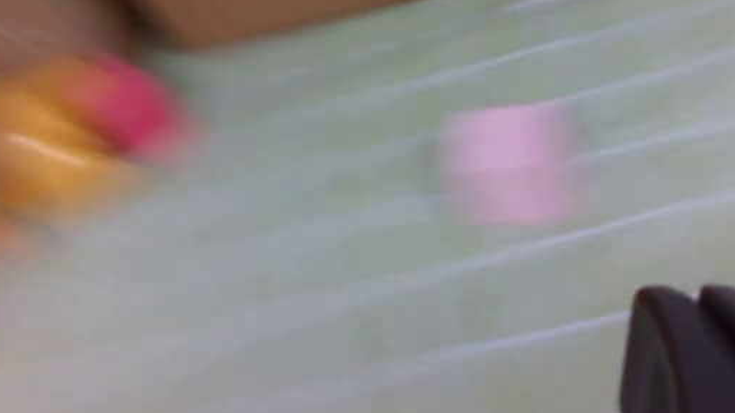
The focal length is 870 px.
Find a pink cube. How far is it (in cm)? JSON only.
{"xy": [509, 161], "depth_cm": 33.4}
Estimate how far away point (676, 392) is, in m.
0.091
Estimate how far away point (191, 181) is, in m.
0.436
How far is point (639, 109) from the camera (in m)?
0.380
